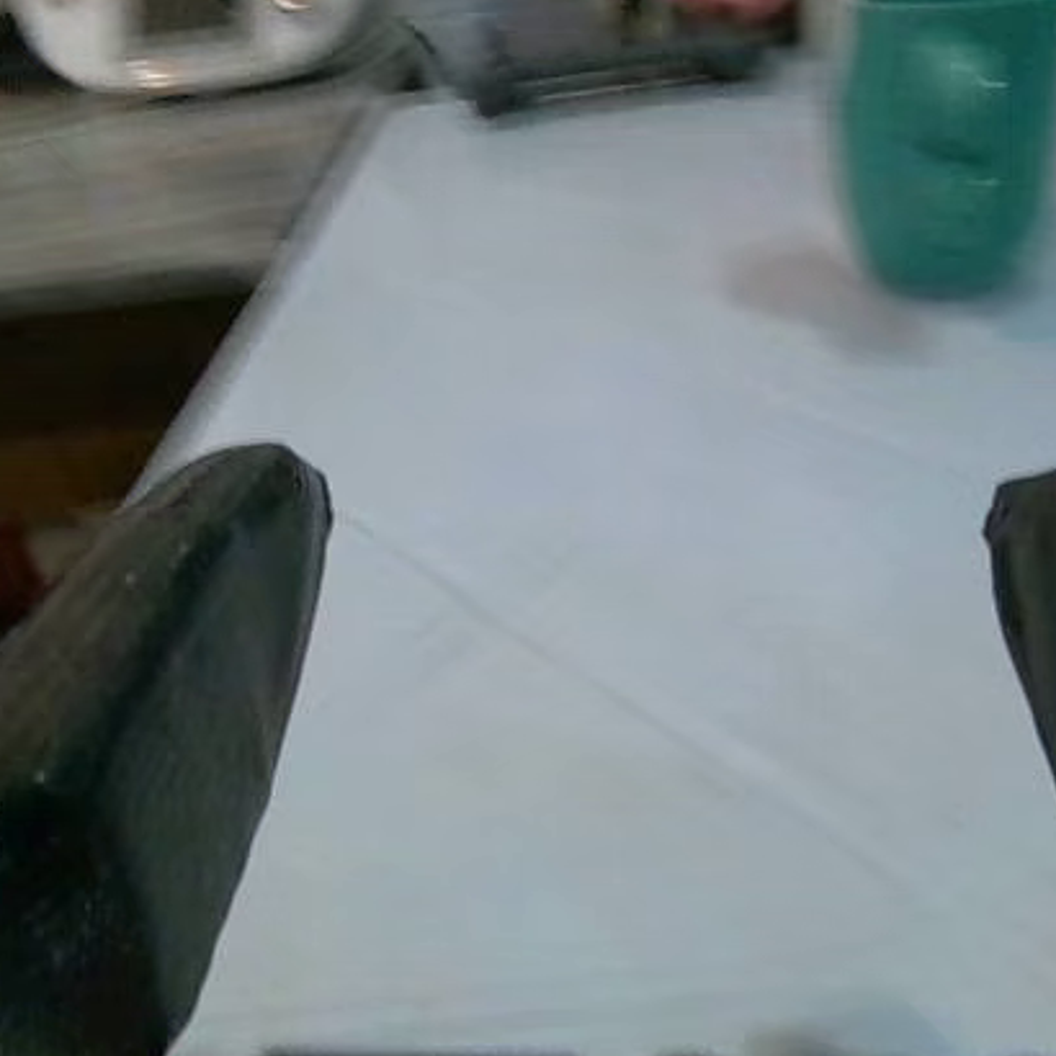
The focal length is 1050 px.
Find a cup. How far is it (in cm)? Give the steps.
Position in the image: (954, 122)
Endpoints: (833, 91), (1055, 151)
Size in the image = sqrt((1055 - 833)^2 + (151 - 91)^2) = 230 px
True size ≈ 7.0 cm
Depth = focal length * true size / size in the image = 1050 * 7.0 / 230 = 32.0 cm
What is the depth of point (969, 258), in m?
0.33
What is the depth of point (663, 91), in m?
0.71
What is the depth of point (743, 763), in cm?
18.3
